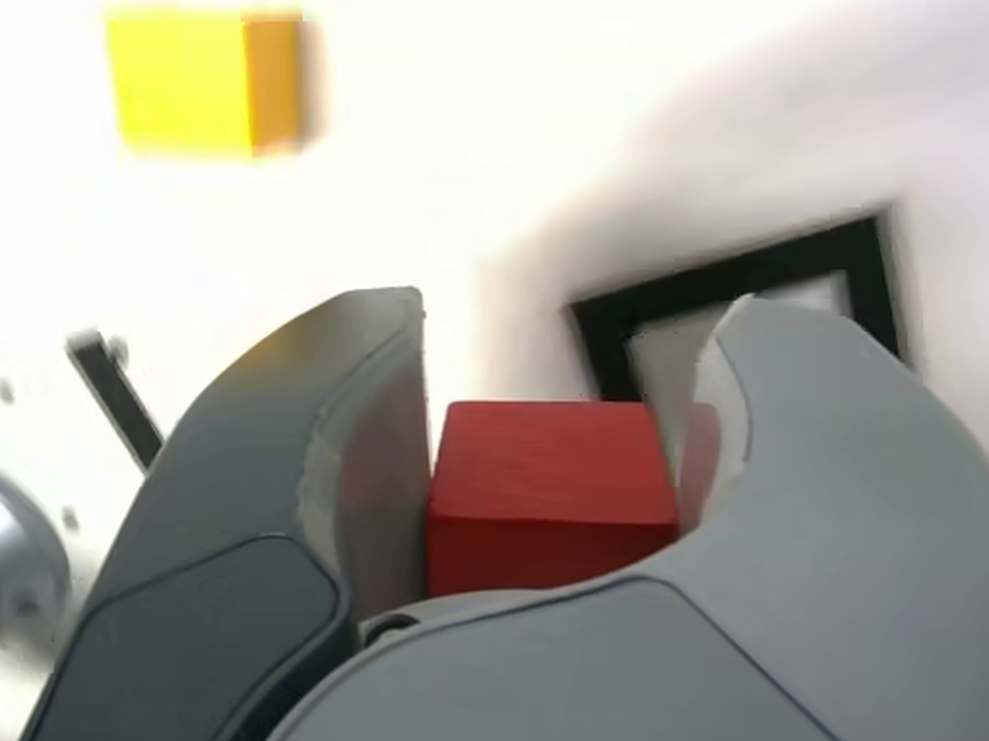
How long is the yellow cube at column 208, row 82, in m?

0.053 m.

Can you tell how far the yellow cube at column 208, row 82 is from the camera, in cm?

20.1 cm.

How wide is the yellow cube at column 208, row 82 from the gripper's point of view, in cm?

3.5 cm.

